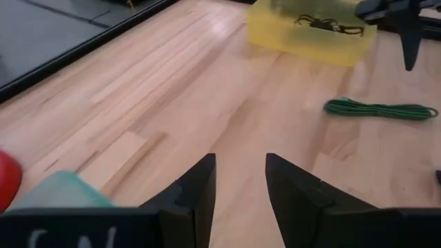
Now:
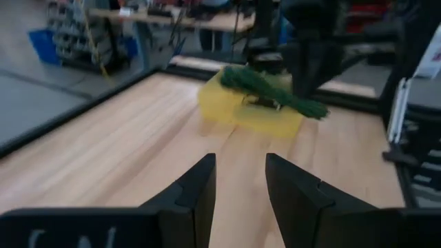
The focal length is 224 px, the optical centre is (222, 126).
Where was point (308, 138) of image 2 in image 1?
[365, 68]
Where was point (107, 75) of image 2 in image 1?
[133, 6]
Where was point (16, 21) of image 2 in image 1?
out of view
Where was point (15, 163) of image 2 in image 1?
[65, 77]
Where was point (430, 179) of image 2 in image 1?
out of view
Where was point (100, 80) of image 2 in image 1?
[126, 12]
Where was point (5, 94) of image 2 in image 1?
[38, 25]
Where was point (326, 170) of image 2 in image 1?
[385, 101]
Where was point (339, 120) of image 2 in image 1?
hidden
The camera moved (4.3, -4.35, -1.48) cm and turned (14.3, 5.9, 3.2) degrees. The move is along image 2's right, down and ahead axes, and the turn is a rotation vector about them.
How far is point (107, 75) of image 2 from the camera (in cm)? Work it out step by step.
Match in image 1: (133, 6)
Lens distortion: small
With the camera's turn undone = (133, 6) rotated by (-14.3, -5.9, -3.2) degrees = (110, 72)
Shift in x = 110 - 107 = 3 px, too small to triangulate
Depth ≈ 299.8 cm
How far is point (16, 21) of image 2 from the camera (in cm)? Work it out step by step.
Match in image 1: out of view, so can't triangulate
Depth ≈ 358.8 cm
